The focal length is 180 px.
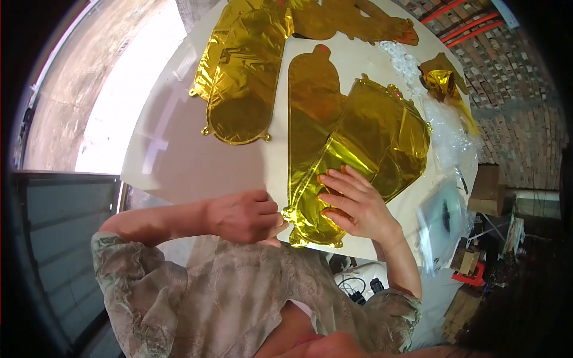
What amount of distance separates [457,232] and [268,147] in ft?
2.134

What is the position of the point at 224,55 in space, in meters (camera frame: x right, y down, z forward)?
(-0.136, -0.267, 0.273)

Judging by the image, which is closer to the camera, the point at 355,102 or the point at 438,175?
the point at 355,102

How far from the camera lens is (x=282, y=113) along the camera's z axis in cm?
31.0

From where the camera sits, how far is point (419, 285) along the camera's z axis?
30.3cm

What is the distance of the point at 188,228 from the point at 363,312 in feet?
1.077

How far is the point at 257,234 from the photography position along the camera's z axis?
0.255m

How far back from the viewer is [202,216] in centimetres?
24.7

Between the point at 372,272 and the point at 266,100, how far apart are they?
0.855 meters

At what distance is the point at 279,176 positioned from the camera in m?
0.316

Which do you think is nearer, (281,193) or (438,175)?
(281,193)

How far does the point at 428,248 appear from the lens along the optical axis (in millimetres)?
381

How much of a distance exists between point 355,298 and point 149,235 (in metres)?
0.842

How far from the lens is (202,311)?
0.552 ft

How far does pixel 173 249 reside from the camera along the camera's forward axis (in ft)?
3.312

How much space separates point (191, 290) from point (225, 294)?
0.158 feet

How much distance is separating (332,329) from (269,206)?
0.202 metres

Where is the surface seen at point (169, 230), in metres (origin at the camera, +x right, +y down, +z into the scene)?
(-0.185, 0.061, 0.226)

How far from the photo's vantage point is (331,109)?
1.069 ft

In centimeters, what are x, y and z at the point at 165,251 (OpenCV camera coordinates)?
(-91.1, 44.1, 103.6)

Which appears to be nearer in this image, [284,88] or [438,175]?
[284,88]
